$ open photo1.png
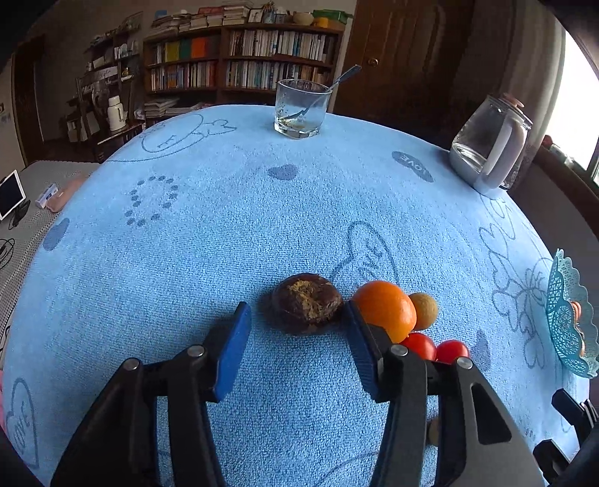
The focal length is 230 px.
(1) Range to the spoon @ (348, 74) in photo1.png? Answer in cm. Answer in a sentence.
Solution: Seen from the camera, the spoon @ (348, 74) in photo1.png lies at a depth of 21.5 centimeters.
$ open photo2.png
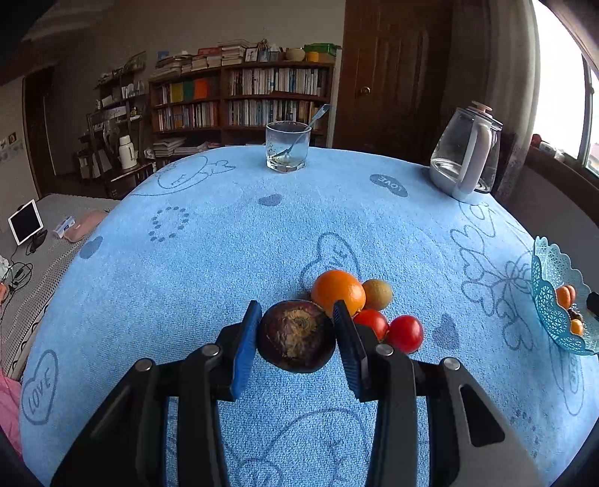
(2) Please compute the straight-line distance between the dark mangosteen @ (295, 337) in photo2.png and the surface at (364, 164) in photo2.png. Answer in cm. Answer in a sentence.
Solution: The straight-line distance between the dark mangosteen @ (295, 337) in photo2.png and the surface at (364, 164) in photo2.png is 40.4 centimeters.
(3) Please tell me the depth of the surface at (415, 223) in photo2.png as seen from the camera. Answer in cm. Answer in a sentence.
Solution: The range from the camera to the surface at (415, 223) in photo2.png is 27.7 centimeters.
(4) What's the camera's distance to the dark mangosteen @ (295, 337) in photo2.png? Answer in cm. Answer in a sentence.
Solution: The dark mangosteen @ (295, 337) in photo2.png lies at roughly 9.9 centimeters from the camera.
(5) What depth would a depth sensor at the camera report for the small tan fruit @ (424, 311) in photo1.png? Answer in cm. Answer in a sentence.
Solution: The small tan fruit @ (424, 311) in photo1.png appears at a camera distance of 12.7 centimeters.
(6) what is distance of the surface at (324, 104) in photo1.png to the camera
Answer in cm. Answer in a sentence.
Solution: The surface at (324, 104) in photo1.png lies at roughly 27.1 centimeters from the camera.
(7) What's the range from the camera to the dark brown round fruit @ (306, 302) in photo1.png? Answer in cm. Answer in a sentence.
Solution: The distance between the lens and the dark brown round fruit @ (306, 302) in photo1.png is 11.7 centimeters.
